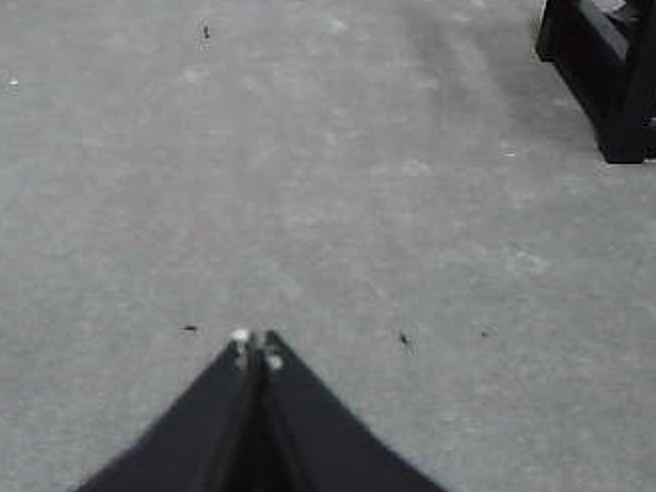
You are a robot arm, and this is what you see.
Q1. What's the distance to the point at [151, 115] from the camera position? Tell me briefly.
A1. About 41.7 centimeters from the camera.

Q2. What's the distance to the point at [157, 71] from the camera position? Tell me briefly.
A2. About 45.3 centimeters from the camera.

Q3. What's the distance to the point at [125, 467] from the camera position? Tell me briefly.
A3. About 9.2 centimeters from the camera.

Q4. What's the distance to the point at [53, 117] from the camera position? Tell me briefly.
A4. About 40.9 centimeters from the camera.

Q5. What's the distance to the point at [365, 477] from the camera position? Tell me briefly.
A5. About 9.1 centimeters from the camera.

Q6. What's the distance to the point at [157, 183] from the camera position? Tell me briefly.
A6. About 37.4 centimeters from the camera.

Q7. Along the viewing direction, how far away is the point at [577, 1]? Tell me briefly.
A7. The camera is 47.1 centimeters from the point at [577, 1].

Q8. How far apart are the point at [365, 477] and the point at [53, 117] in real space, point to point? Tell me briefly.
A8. 35.3 centimeters

